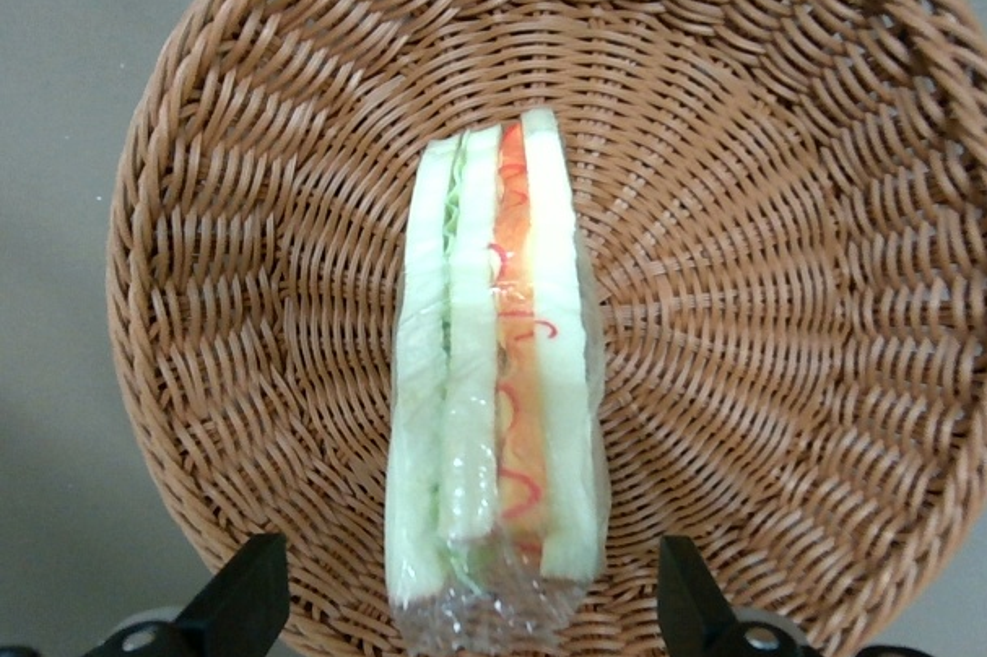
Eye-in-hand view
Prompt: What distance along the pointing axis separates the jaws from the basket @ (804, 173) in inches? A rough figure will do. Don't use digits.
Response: three inches

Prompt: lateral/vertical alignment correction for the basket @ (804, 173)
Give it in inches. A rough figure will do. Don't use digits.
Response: right by four inches; up by four inches

